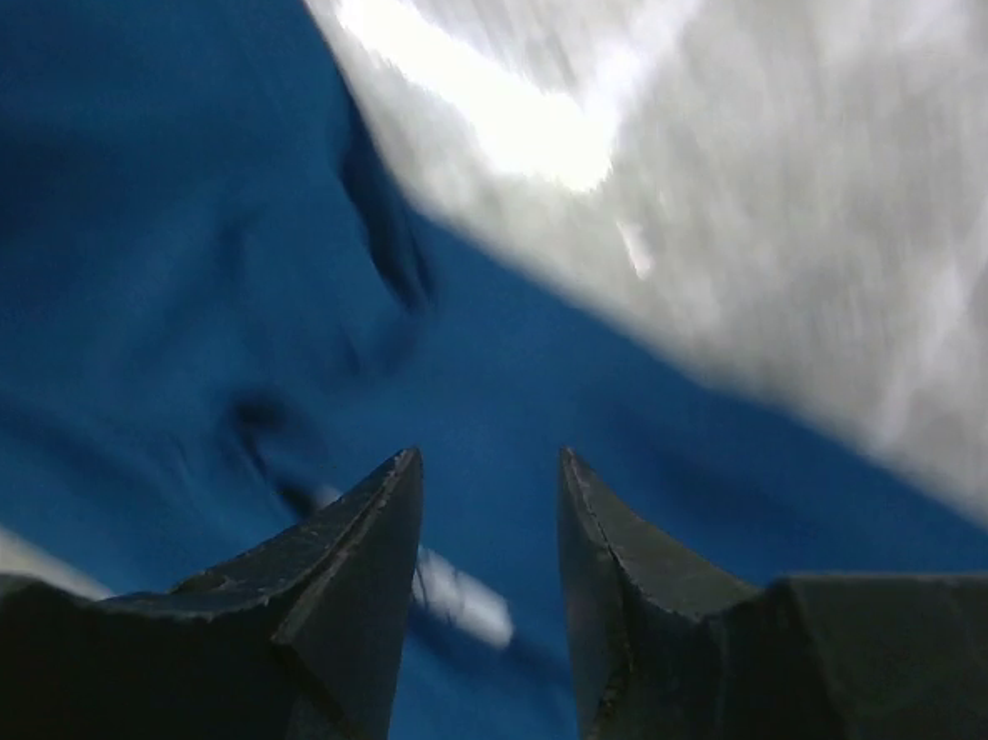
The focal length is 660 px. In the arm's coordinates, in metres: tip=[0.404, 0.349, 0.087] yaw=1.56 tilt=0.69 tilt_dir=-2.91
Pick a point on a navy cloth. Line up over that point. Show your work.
Navy cloth: at (217, 317)
Spot straight below the gripper: (531, 406)
Offset right in the image ≈ -0.102 m
Offset up in the image ≈ 0.026 m
Image right, in the arm's axes = (cos(yaw), sin(yaw)) = (cos(1.56), sin(1.56)) = (0.011, 1.000)
Image up, in the arm's axes = (-sin(yaw), cos(yaw)) = (-1.000, 0.011)
Move = offset right × image right + offset up × image up = -0.102 × (0.011, 1.000) + 0.026 × (-1.000, 0.011) = (-0.027, -0.102) m
New position = tip + move = (0.404, 0.349) + (-0.027, -0.102) = (0.377, 0.247) m
Distance to move = √((-0.027)² + (-0.102)²) = 0.106 m
Lined up before the move (within 0.02 m)? 0.106 ≥ 0.02, so no
